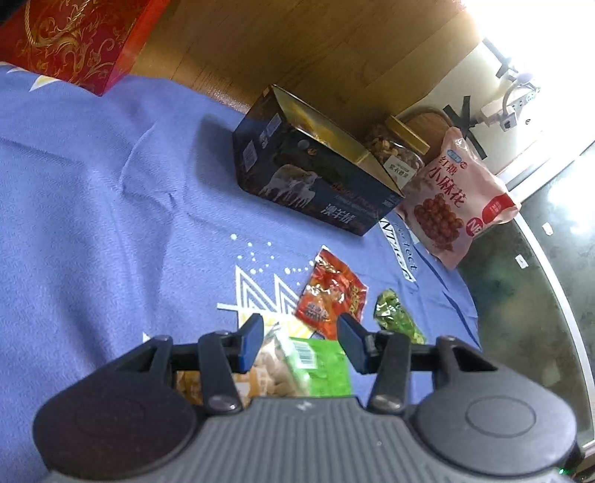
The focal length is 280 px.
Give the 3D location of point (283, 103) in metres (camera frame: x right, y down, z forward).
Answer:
(-0.027, -0.196, 0.320)

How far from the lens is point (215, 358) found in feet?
0.263

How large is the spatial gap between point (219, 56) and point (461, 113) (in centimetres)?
48.1

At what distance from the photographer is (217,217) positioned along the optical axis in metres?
0.222

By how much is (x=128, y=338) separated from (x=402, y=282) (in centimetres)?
34.8

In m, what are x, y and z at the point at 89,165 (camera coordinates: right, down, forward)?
(-0.159, -0.066, 0.152)

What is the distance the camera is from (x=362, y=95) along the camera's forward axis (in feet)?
1.334

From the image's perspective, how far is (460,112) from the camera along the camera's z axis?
0.462 meters

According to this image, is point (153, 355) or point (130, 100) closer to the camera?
point (153, 355)

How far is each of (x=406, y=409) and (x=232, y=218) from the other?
0.209 m

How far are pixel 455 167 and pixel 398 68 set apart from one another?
235mm

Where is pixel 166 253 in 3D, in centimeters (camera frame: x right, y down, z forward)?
(-9.3, -0.1, 17.0)

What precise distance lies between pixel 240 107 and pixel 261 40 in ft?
0.369

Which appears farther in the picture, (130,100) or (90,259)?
(130,100)

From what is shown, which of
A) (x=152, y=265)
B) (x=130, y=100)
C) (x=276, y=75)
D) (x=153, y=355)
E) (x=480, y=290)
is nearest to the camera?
(x=153, y=355)

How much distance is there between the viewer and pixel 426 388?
281mm

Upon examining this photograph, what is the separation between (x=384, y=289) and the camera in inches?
13.37

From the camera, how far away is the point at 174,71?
30.5 cm

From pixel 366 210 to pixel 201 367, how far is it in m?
0.310

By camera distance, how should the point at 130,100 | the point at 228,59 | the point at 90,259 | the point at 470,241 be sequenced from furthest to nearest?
1. the point at 470,241
2. the point at 228,59
3. the point at 130,100
4. the point at 90,259

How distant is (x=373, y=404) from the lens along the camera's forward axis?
6.1 cm

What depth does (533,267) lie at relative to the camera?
0.537 meters

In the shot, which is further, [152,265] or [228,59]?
[228,59]
